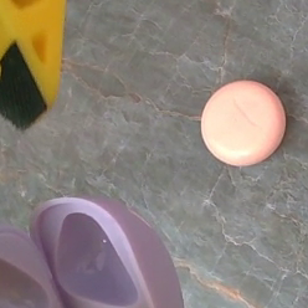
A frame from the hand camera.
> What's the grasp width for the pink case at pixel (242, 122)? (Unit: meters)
0.048 meters
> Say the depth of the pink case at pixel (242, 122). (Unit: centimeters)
27.3 centimeters
